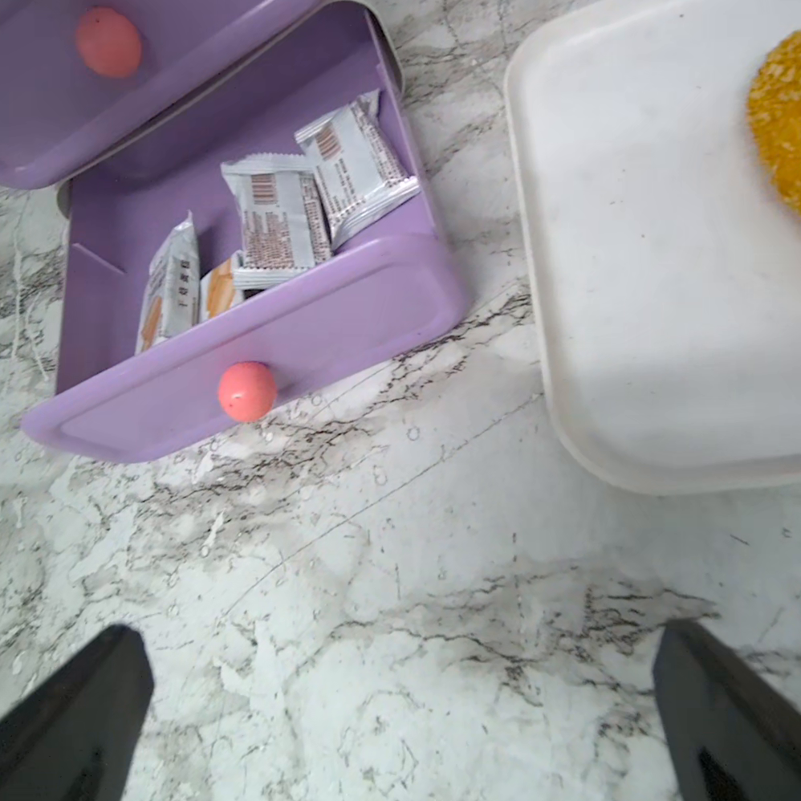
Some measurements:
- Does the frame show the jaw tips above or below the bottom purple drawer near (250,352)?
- below
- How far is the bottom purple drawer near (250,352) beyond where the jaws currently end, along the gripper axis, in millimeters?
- 131 mm
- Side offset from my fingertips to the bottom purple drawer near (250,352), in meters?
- left: 0.062 m
